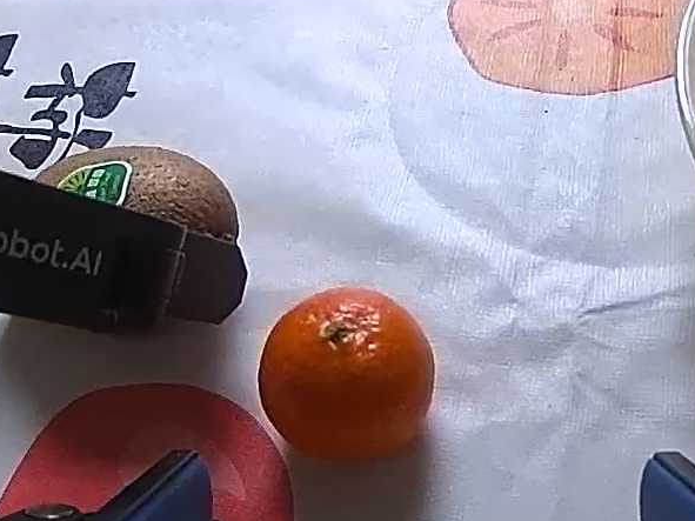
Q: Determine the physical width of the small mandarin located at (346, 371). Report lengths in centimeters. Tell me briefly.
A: The small mandarin located at (346, 371) has a width of 3.7 centimeters.
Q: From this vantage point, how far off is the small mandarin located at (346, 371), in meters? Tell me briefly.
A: Looking through the camera, the small mandarin located at (346, 371) is about 0.171 meters away.
